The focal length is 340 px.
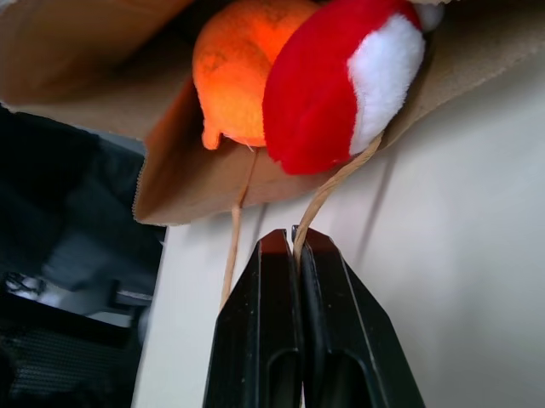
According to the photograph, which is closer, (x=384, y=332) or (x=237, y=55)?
(x=384, y=332)

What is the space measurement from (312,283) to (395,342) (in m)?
0.019

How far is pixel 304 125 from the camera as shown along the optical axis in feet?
0.337

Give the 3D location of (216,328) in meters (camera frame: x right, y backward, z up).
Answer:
(-0.010, -0.063, -0.024)

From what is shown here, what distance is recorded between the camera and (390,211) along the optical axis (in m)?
0.143

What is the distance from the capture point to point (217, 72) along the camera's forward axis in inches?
5.77

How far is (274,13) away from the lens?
0.142 metres

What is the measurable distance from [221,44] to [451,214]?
0.387ft

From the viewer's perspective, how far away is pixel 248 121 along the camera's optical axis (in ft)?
0.473

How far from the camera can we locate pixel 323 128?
10.3 centimetres

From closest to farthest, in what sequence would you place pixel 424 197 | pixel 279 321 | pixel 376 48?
pixel 279 321
pixel 376 48
pixel 424 197

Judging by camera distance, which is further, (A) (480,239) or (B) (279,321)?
(A) (480,239)

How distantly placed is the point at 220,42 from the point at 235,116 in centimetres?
3.4

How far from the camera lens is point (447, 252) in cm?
12.1

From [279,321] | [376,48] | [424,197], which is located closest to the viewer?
[279,321]

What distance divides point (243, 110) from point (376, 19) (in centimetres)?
6.6

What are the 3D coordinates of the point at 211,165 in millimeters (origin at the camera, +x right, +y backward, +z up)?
(-29, -176, 20)

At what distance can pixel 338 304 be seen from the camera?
64 millimetres

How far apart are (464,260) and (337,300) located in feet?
0.245

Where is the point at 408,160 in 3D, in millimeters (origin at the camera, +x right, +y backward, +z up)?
(60, -144, 19)

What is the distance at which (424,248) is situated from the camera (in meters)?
0.127

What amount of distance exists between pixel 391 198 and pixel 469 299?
51mm

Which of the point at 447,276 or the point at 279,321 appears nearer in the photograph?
the point at 279,321
